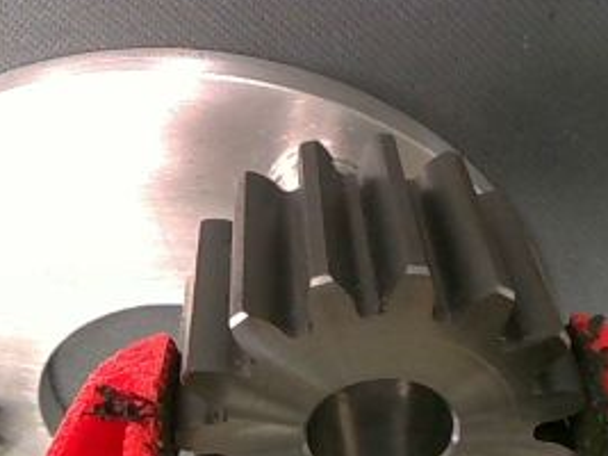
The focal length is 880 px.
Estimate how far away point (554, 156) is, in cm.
14.0
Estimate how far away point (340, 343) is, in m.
0.082
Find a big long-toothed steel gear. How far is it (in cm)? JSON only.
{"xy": [374, 370], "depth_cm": 8.4}
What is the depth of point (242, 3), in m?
0.125
